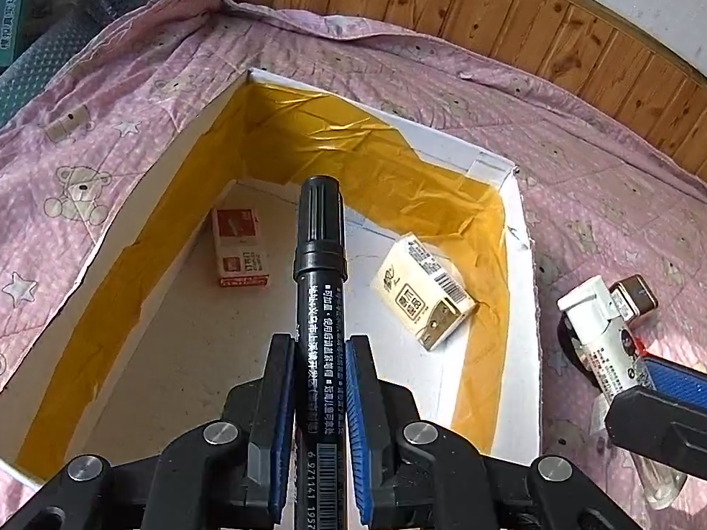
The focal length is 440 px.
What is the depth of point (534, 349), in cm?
19.7
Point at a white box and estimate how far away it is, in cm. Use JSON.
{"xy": [524, 319], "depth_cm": 22.2}
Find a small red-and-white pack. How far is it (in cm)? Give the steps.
Pixel: (239, 249)
Edge pixels: (215, 250), (262, 244)
Size in pixels = sqrt((262 - 215)**2 + (250 - 244)**2) = 47 px
Actual size ~ 3.7 cm
Distance = focal length * actual size / size in pixels = 440 * 3.7 / 47 = 34.6 cm
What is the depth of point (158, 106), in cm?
43.7
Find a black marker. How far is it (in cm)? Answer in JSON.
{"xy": [320, 292], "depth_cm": 12.3}
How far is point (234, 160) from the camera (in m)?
0.37
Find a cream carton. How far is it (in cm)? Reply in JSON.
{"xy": [422, 298], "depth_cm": 31.5}
